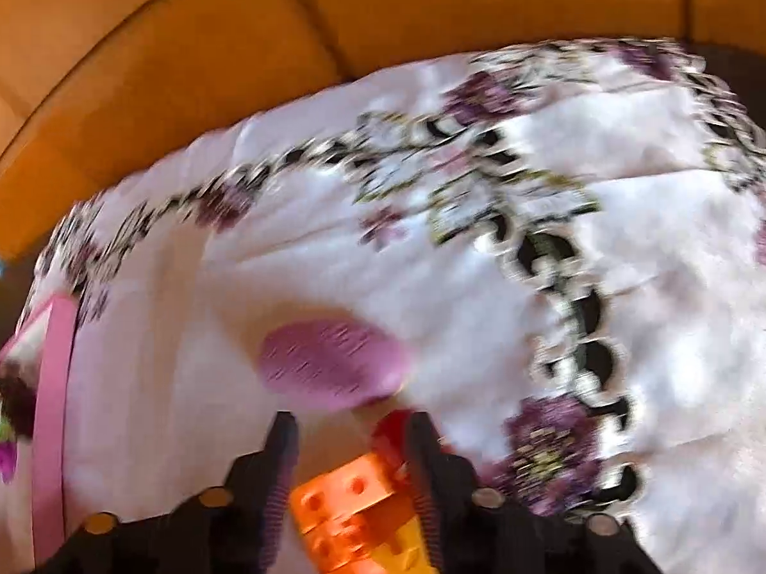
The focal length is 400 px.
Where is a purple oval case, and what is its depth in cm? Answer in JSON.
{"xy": [325, 363], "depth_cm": 17.1}
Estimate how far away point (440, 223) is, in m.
0.206
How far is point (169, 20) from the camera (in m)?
0.276
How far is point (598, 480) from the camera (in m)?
0.123
